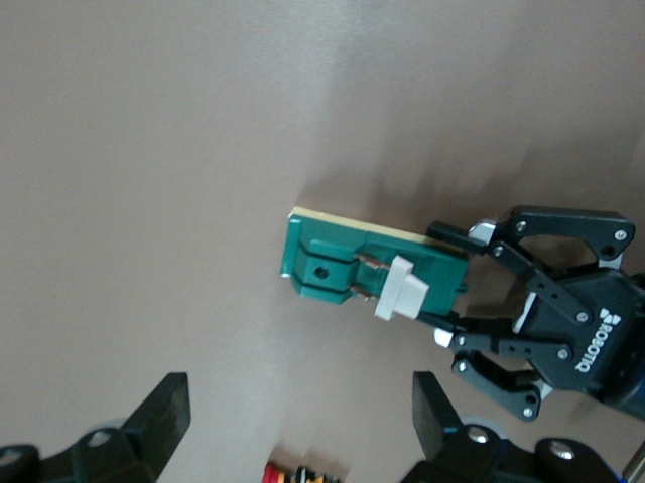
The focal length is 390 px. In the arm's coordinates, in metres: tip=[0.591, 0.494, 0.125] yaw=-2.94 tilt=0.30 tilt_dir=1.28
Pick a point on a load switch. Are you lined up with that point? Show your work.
Load switch: pixel (369, 273)
Where the gripper would land: (325, 288)
Gap right in the image ~ 0.026 m
Gap up in the image ~ 0.005 m
Image right, in the arm's axes = (cos(yaw), sin(yaw)) = (cos(-2.94), sin(-2.94)) = (-0.980, -0.200)
Image up, in the arm's axes = (-sin(yaw), cos(yaw)) = (0.200, -0.980)
Move = gap right * image right + gap up * image up = 0.026 * (-0.980, -0.200) + 0.005 * (0.200, -0.980) = (-0.024, -0.010) m
Goal = tip + move = (0.591, 0.494) + (-0.024, -0.010) = (0.567, 0.484) m
Distance to move = sqrt((-0.024)**2 + (-0.010)**2) = 0.026 m
Lined up (within 0.02 m)? 0.026 >= 0.02, so no
